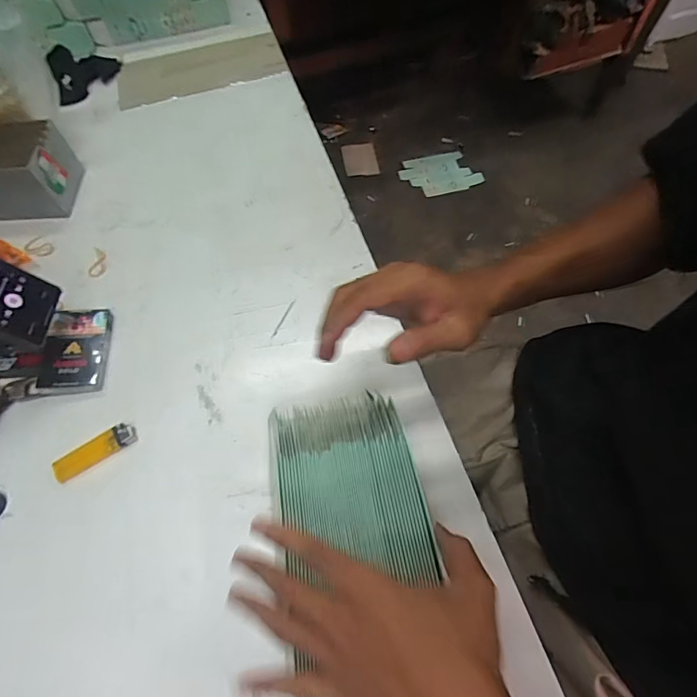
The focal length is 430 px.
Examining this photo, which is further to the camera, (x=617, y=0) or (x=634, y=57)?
(x=634, y=57)

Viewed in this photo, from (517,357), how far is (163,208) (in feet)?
1.66

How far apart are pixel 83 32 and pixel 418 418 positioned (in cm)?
93.3

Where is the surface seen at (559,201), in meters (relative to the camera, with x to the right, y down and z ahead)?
(0.727, -0.507, 1.484)

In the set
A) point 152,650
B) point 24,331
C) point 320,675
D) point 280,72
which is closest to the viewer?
point 320,675

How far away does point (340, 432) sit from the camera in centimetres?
35.4

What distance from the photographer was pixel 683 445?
0.40 m

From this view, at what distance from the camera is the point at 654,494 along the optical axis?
0.40 metres

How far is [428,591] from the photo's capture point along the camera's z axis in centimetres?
26.0

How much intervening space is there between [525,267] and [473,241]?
114.1 centimetres

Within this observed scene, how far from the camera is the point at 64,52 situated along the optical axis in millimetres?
711

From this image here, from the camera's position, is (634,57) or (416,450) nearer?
(416,450)

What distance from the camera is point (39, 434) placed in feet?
1.49

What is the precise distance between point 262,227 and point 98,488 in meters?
0.36

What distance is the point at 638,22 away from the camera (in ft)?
4.40

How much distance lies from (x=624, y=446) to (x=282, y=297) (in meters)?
0.40

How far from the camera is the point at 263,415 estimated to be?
45.7 centimetres

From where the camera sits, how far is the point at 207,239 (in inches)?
21.97

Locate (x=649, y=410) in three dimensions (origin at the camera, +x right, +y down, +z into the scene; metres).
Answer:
(0.290, 0.060, 0.415)

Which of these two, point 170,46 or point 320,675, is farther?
point 170,46

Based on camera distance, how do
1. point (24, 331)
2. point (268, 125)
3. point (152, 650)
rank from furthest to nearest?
1. point (268, 125)
2. point (24, 331)
3. point (152, 650)

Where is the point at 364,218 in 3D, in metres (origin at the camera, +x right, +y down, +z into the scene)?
(0.053, -0.438, 1.455)

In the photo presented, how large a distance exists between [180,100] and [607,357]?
73.1cm
